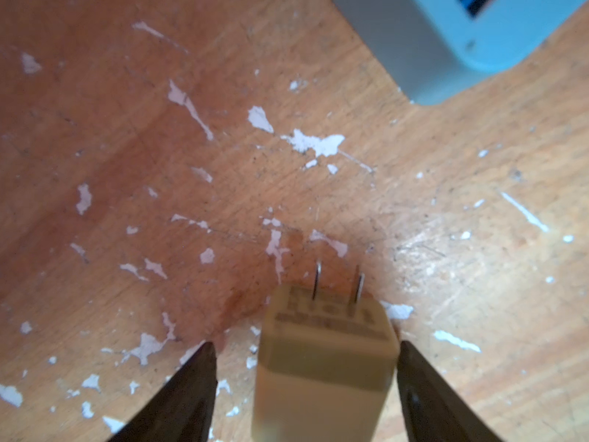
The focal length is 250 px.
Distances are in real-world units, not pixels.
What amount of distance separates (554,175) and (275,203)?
0.09 meters

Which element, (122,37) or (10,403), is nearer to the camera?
(122,37)

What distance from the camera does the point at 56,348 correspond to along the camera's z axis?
0.11 meters

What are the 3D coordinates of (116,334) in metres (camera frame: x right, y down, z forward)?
(-0.075, 0.045, 0.109)

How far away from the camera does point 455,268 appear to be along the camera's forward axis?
89mm

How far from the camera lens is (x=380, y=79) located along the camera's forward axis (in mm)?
77

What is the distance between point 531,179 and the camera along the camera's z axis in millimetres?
79

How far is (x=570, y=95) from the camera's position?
72mm

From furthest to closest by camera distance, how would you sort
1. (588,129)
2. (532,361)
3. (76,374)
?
(76,374), (532,361), (588,129)

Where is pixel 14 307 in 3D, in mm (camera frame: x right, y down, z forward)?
(-118, 34, 110)

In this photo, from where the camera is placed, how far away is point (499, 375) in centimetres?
9.7

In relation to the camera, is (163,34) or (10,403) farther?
(10,403)

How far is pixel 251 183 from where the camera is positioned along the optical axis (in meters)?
0.09

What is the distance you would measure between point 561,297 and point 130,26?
17.3 centimetres

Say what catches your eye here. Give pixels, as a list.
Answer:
- beige adapter (323, 367)

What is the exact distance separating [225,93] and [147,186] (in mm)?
43

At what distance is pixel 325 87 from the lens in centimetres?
7.9

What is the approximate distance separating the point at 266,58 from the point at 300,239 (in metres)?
0.06
